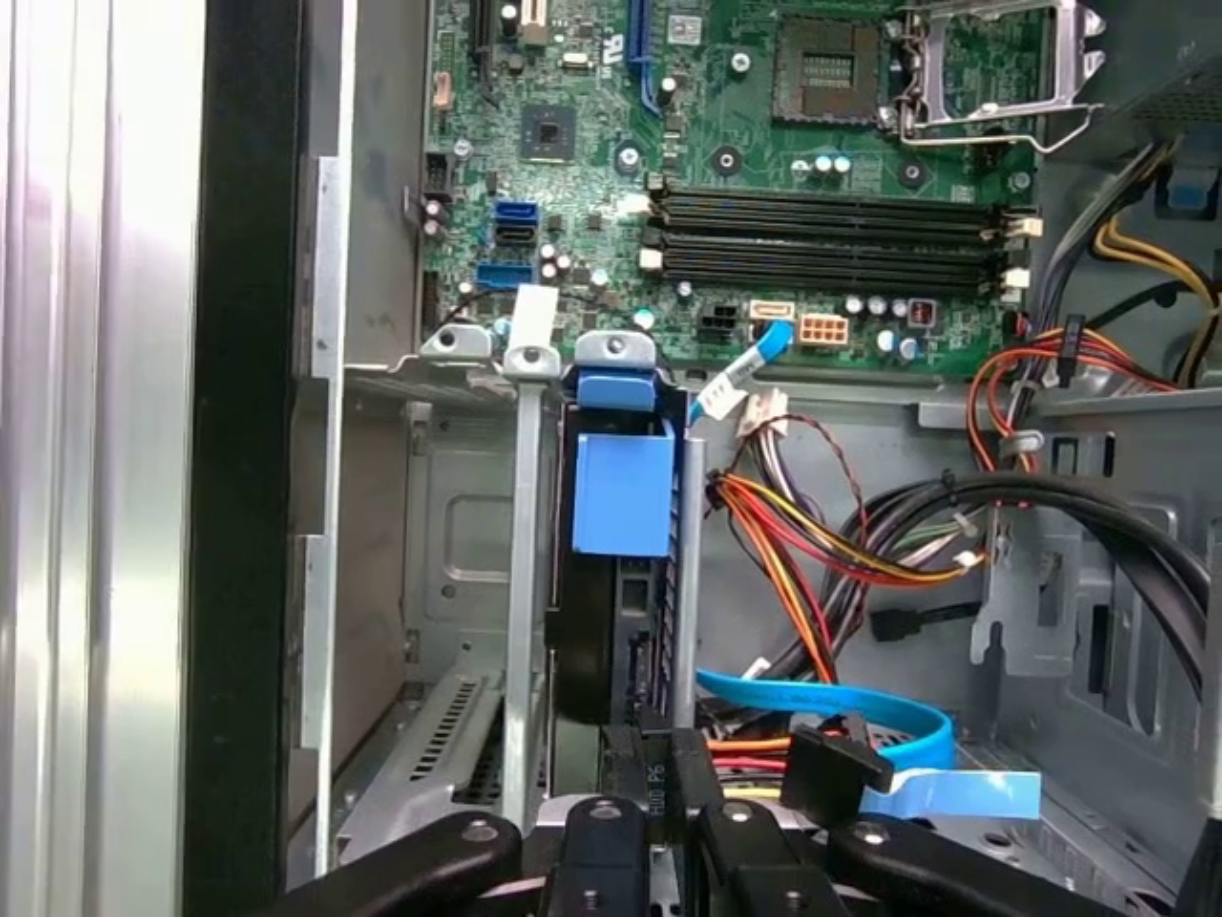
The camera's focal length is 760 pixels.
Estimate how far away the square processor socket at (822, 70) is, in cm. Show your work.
Actual size ~ 4.1 cm
Edges: (776, 67), (879, 75)
Size in pixels = sqrt((879 - 776)**2 + (75 - 67)**2) = 103 px
Depth = focal length * actual size / size in pixels = 760 * 4.1 / 103 = 30.3 cm
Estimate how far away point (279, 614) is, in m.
0.15
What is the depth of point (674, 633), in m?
0.17
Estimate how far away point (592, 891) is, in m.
0.09
